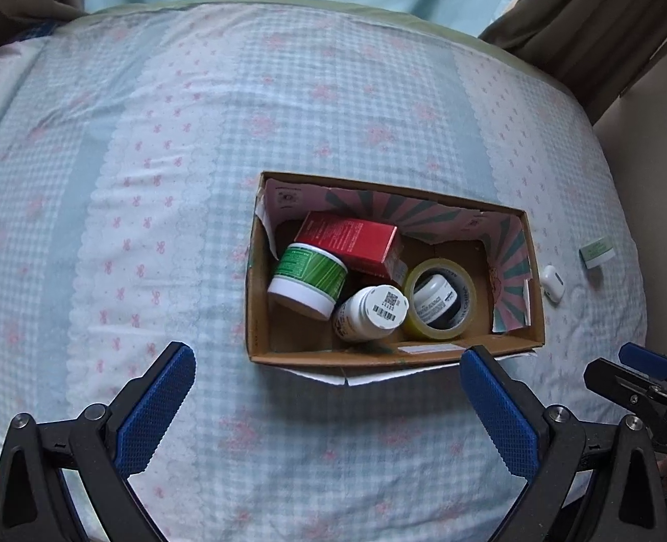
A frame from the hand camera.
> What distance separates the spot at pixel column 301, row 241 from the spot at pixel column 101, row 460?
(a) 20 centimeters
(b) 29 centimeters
(b)
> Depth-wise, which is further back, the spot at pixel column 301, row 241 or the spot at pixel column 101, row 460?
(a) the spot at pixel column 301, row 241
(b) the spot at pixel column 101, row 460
(a)
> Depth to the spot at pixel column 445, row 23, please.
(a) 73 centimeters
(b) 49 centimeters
(a)
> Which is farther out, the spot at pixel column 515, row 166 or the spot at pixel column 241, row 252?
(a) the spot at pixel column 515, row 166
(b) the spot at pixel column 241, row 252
(a)
